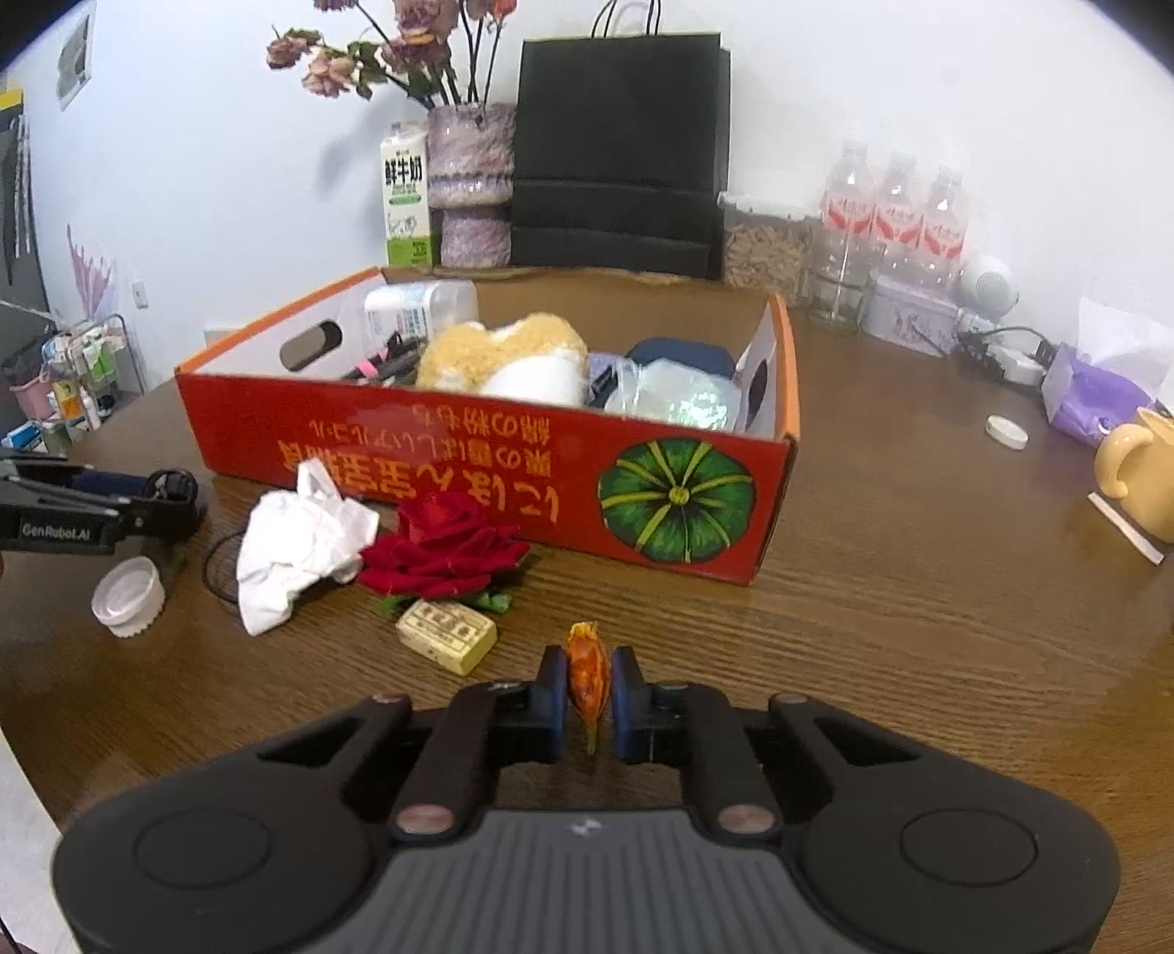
<question>How wide does the small beige block measure?</question>
<answer>around 2.5 centimeters</answer>
<question>I need the actual distance from the white bottle cap @ (129, 595) to the small beige block @ (448, 635), not the on-screen one.</question>
<answer>around 17.1 centimeters</answer>
